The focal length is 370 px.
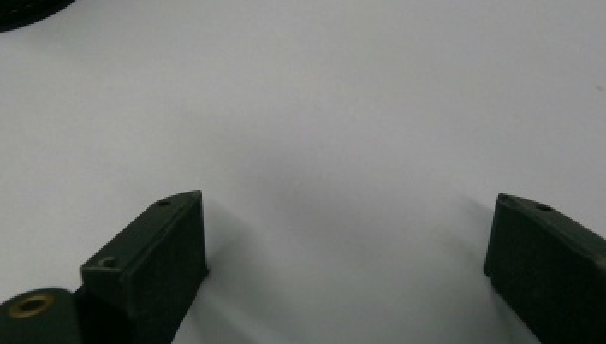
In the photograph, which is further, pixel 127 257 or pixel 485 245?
pixel 485 245

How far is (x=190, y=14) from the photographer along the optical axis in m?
0.156

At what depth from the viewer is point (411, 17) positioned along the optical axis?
0.506ft

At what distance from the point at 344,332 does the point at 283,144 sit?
0.199ft

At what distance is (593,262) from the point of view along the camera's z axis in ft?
0.197

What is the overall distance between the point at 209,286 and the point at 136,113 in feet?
0.226

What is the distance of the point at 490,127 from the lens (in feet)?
0.415

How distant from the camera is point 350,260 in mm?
104

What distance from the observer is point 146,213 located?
7.8cm

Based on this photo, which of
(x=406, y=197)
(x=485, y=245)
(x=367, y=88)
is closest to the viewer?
(x=485, y=245)

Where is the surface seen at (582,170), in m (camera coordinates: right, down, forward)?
(0.090, -0.001, 0.118)

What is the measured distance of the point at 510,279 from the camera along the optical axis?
0.261 feet

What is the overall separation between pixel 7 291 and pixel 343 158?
0.310 ft

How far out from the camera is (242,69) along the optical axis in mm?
140

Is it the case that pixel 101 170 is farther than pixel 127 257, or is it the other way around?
pixel 101 170

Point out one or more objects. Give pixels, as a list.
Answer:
- black mesh cup (7, 0)

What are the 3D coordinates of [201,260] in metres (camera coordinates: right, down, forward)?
(-0.024, 0.021, 0.088)
